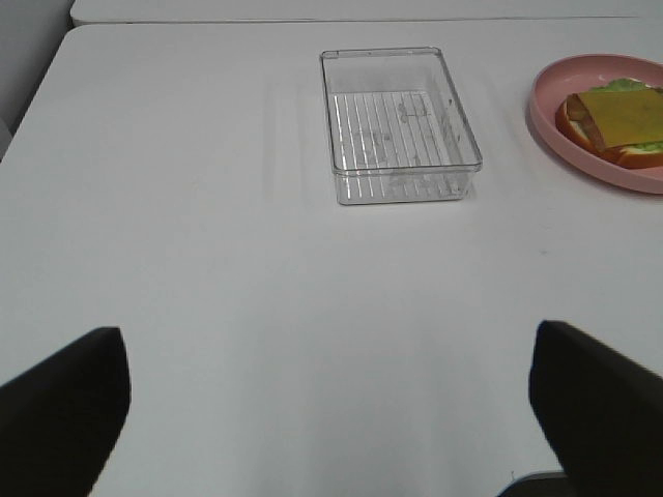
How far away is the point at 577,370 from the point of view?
0.102 m

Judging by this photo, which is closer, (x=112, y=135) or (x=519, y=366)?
(x=519, y=366)

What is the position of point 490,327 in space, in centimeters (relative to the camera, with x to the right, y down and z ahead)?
(12.5, 7.9, 39.9)

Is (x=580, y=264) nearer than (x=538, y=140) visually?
Yes

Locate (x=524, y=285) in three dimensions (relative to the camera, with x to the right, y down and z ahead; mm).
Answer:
(162, 49, 426)

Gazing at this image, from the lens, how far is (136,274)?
424 mm

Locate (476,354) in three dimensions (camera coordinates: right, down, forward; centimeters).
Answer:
(11.0, 9.6, 38.5)

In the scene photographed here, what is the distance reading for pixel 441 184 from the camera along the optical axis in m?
0.475

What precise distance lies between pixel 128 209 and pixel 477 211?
0.321 meters

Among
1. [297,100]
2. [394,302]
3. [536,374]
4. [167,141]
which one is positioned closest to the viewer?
[536,374]

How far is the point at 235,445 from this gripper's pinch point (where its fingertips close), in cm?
25.3

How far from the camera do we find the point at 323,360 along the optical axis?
0.378 m

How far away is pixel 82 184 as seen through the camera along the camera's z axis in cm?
48.8

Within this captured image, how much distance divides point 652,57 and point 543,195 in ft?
1.019

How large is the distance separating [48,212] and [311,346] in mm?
273

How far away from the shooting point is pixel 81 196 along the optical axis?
18.87 inches

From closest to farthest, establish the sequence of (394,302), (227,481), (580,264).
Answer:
1. (227,481)
2. (394,302)
3. (580,264)

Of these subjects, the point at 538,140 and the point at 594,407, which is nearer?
the point at 594,407

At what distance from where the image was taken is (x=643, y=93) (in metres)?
0.549

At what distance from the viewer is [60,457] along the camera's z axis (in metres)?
0.092

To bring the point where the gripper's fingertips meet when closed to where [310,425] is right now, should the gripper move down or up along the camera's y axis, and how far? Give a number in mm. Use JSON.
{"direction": "down", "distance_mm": 103}

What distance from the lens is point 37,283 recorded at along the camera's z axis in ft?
1.367

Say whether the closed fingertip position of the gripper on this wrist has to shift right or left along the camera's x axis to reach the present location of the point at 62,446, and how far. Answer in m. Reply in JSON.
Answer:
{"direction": "left", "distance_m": 0.048}

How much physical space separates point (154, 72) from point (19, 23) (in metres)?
0.160

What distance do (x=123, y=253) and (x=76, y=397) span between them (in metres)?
0.365

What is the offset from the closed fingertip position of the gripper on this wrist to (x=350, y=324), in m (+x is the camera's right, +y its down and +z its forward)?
(0.016, 0.045, 0.278)

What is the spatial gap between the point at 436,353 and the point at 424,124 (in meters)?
0.271
